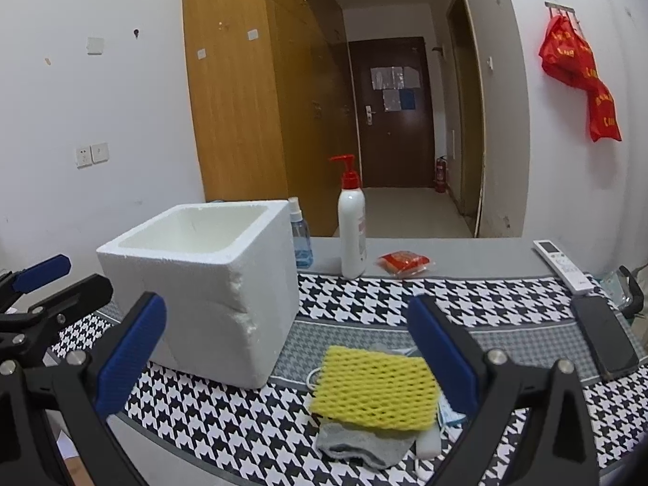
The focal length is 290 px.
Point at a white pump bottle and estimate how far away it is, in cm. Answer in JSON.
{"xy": [353, 220], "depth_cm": 43.4}
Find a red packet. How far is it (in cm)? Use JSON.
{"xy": [403, 260], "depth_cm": 45.0}
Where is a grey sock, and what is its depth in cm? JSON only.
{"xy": [356, 445], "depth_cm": 17.2}
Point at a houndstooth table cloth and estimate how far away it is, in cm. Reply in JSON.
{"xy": [214, 410], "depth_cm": 24.2}
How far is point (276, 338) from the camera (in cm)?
30.7
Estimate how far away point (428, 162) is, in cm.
348.2
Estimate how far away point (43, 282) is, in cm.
17.2
